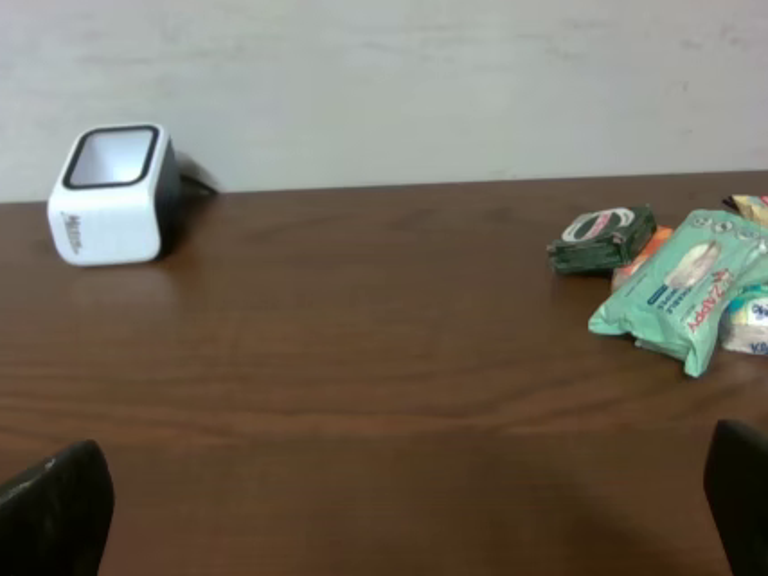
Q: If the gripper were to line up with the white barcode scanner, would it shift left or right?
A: It's left for the white barcode scanner.
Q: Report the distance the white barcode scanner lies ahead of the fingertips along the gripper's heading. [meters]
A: Roughly 0.38 m.
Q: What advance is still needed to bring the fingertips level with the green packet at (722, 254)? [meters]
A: About 0.27 m, forward only.
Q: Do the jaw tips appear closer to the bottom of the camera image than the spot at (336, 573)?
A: No.
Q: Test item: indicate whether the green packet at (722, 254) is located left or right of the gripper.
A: Right!
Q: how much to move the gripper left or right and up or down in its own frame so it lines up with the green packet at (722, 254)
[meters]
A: Shift 0.20 m to the right and 0.07 m down.
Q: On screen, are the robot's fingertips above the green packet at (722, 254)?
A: No.
